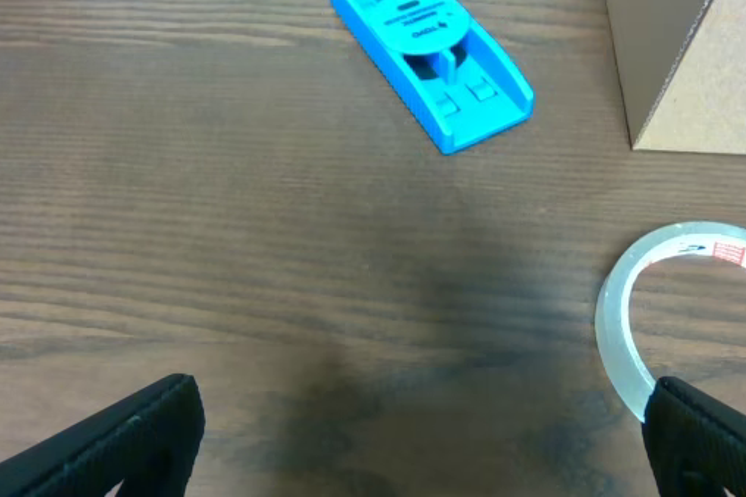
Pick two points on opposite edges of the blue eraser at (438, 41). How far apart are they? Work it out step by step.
True size ≈ 5.3 cm
Edge pixels: (388, 79), (470, 17)
Size in the image = √((470 − 388)² + (79 − 17)²) = 103 px
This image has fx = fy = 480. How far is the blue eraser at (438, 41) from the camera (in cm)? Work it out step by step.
Distance = focal length × true size / size in the image = 480 × 5.3 / 103 = 24.7 cm
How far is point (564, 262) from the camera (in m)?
0.202
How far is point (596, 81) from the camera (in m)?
0.256
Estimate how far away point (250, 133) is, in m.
0.247
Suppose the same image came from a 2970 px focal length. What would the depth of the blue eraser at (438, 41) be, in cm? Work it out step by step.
Distance = focal length × true size / size in the image = 2970 × 5.3 / 103 = 152.8 cm
